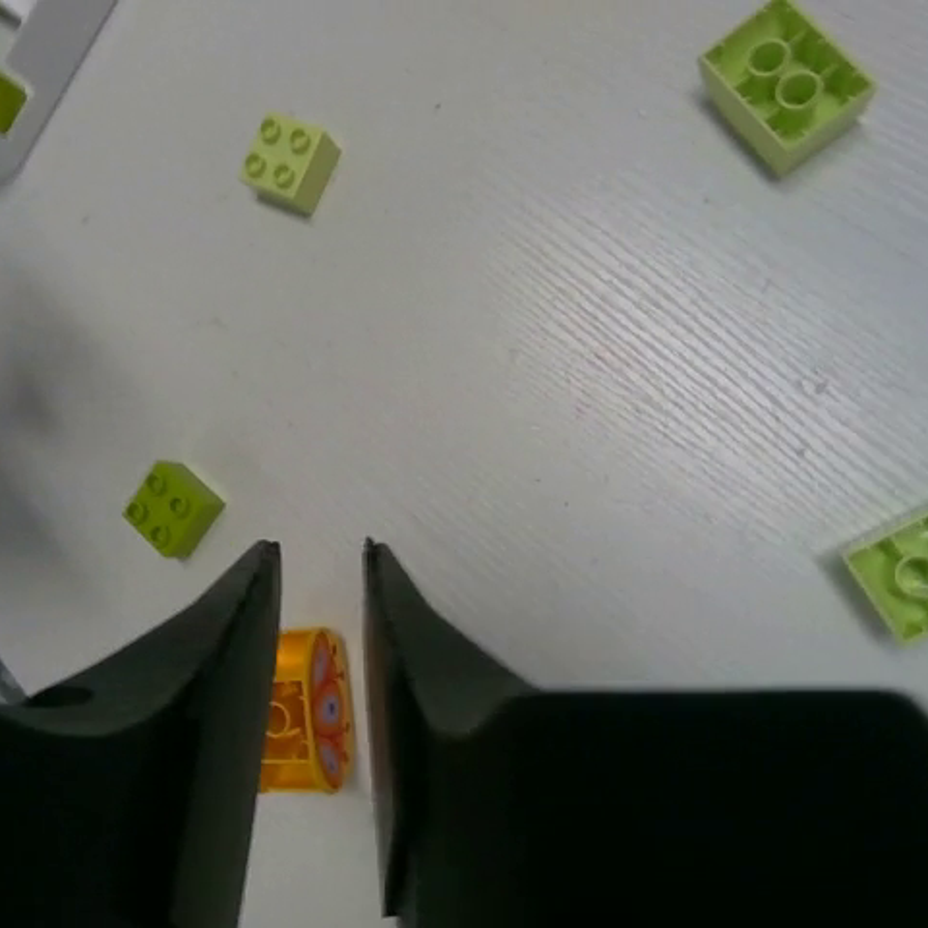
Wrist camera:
If the lime green lego at (789, 91) and the orange printed lego at (308, 745) are sorted by x with reverse=True, which ends up last, the lime green lego at (789, 91) or the orange printed lego at (308, 745)? the orange printed lego
Suppose a light puff of air blows the orange printed lego at (308, 745) slightly toward the camera's left. Do the orange printed lego at (308, 745) and the lime green lego at (789, 91) end up further apart or closer together? further apart
Would a gripper entering from the left border of the photo reach the shallow white divided plastic tray at (37, 39) sooner than one entering from the right border? yes
